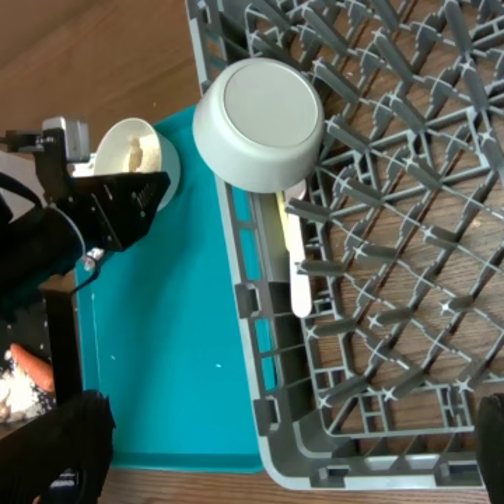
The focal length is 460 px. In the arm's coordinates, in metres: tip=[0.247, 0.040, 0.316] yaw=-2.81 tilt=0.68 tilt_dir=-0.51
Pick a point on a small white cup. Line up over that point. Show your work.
Small white cup: at (258, 114)
Where the gripper would land: (477, 314)
Gap right in the picture ≈ -0.154 m
Gap up in the picture ≈ 0.162 m
Picture right, in the arm's axes = (cos(yaw), sin(yaw)) = (cos(-2.81), sin(-2.81)) = (-0.946, -0.326)
Picture up, in the arm's axes = (-sin(yaw), cos(yaw)) = (0.326, -0.946)
Move = gap right * picture right + gap up * picture up = -0.154 * (-0.946, -0.326) + 0.162 * (0.326, -0.946) = (0.198, -0.103) m
Target = tip + move = (0.247, 0.040) + (0.198, -0.103) = (0.445, -0.063) m
Length of the move = sqrt(0.198^2 + (-0.103)^2) = 0.223 m
Already lined up (within 0.02 m)? 0.223 >= 0.02, so no
